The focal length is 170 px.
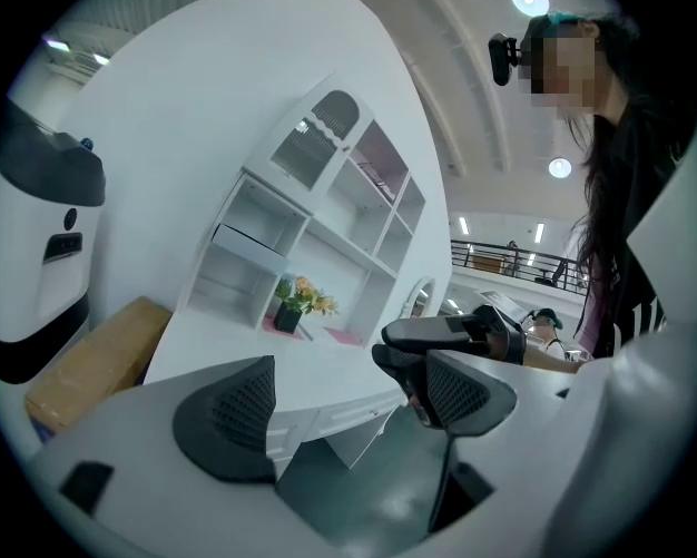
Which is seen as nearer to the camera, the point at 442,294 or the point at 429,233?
the point at 429,233

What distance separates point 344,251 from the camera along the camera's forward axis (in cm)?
98.8

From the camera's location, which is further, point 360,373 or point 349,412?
point 360,373

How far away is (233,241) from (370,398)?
700 mm

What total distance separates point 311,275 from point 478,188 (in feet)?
22.017

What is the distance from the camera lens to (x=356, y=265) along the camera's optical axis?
3.915ft

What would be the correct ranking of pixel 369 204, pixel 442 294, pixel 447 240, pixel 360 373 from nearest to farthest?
pixel 360 373
pixel 369 204
pixel 447 240
pixel 442 294

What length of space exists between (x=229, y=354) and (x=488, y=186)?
23.617ft

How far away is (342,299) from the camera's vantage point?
1173mm

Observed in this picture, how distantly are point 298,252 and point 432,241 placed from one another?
64.44 inches

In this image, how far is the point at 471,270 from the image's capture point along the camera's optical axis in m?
3.978

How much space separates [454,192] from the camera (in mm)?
5206

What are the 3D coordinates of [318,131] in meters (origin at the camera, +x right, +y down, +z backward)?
(-0.119, -0.598, -0.545)

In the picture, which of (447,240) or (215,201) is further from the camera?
(447,240)

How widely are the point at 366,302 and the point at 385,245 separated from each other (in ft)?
1.460

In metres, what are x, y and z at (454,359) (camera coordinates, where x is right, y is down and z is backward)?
(0.048, 0.036, -0.064)

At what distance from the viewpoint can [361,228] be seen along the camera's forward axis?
41.05 inches

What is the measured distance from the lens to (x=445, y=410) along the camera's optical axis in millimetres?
62

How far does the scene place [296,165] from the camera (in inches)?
21.16

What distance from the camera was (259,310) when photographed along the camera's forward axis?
62.3cm

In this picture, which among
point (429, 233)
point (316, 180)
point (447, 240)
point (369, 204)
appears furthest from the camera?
point (447, 240)

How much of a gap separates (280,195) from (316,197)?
0.469ft

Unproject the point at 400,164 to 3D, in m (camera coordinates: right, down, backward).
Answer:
(0.333, -0.736, -0.926)
